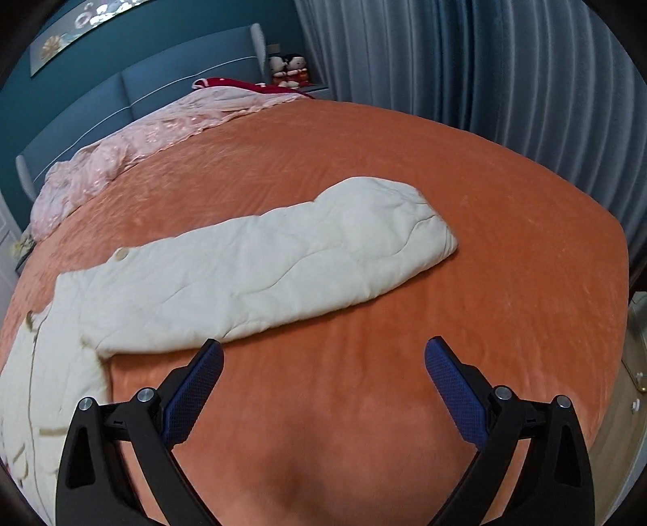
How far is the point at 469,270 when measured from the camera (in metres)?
0.22

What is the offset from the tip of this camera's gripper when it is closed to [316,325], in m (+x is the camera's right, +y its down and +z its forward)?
(-0.006, 0.009, 0.079)

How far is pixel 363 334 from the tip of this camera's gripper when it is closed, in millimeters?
76

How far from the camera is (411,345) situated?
0.602 feet

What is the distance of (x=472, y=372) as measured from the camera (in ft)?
0.25

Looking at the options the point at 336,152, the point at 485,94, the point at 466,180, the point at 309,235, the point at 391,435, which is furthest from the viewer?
the point at 485,94

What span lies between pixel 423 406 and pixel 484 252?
0.589ft

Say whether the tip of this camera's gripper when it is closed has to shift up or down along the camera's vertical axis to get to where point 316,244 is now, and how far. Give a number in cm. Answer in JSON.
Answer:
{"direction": "up", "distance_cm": 6.1}

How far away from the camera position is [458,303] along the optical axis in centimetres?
20.1

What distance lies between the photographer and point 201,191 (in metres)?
0.44

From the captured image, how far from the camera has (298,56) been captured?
1433mm

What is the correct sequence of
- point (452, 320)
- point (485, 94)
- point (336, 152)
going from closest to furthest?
point (452, 320) < point (336, 152) < point (485, 94)

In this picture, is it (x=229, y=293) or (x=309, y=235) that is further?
(x=309, y=235)

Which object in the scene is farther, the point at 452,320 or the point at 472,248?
the point at 472,248

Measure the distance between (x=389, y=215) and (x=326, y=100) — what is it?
944 millimetres

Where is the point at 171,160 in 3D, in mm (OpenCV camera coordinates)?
(-528, -381, 698)

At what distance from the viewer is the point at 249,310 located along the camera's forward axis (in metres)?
0.20

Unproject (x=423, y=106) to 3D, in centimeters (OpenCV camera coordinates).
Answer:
(50.6, -82.8, 100.2)

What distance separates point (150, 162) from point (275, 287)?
989 millimetres

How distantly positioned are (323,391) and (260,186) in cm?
34.7

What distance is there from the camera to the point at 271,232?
0.27 meters

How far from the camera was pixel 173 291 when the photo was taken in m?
0.23

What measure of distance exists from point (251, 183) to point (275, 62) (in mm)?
1673

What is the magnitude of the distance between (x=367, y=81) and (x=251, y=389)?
1644 millimetres

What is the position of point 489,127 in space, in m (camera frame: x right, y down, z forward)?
(0.757, -0.651, 0.817)

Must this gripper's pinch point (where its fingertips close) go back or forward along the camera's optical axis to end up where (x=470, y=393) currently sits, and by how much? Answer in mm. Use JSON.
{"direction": "back", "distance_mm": 63}

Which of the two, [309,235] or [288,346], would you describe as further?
[309,235]
